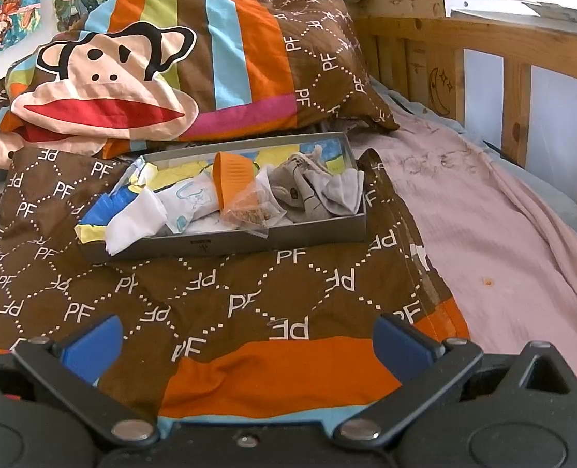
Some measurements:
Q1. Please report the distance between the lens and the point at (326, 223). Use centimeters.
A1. Around 34.9cm.

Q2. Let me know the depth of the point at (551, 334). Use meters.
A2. It's 0.223m away.

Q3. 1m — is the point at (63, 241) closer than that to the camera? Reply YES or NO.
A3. YES

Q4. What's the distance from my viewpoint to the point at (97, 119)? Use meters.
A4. I'd estimate 0.522m.

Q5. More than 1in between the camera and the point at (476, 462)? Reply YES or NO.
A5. YES

